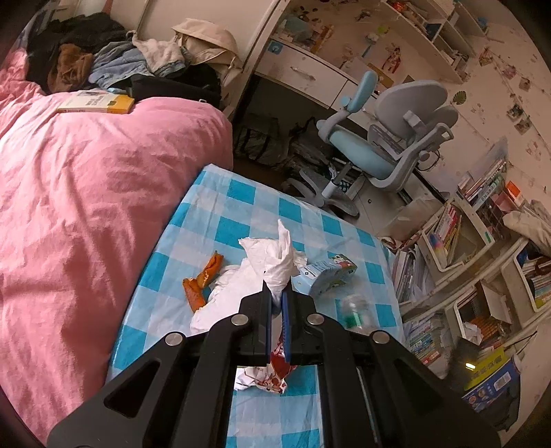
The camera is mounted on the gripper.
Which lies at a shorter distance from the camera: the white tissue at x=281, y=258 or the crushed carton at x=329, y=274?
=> the white tissue
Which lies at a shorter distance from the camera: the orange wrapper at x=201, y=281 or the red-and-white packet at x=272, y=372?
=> the red-and-white packet
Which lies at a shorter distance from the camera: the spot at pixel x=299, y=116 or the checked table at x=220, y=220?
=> the checked table at x=220, y=220
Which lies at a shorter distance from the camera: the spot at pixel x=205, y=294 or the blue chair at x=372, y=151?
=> the spot at pixel x=205, y=294
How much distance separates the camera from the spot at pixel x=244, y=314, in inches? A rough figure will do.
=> 3 inches
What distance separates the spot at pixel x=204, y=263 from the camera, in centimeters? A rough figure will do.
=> 28 centimeters
